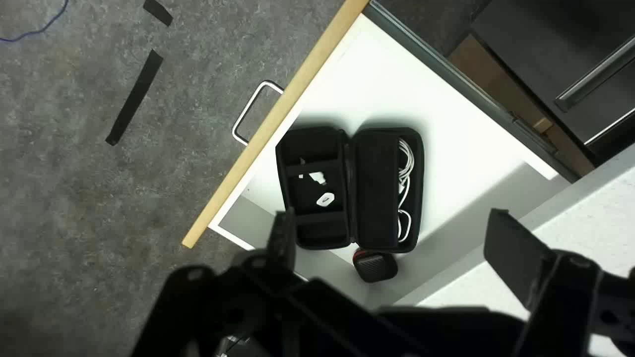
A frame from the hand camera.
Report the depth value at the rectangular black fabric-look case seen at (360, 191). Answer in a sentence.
The camera sees the rectangular black fabric-look case seen at (360, 191) at a depth of 0.580 m.
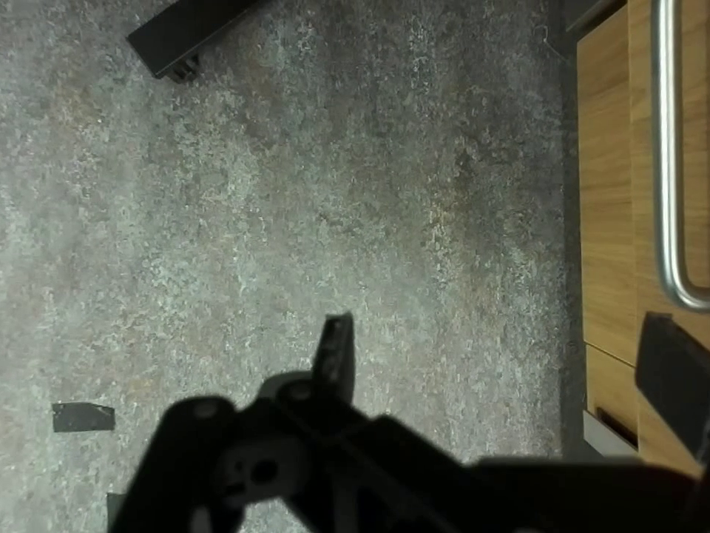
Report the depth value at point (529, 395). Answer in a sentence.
The camera sees point (529, 395) at a depth of 0.912 m.
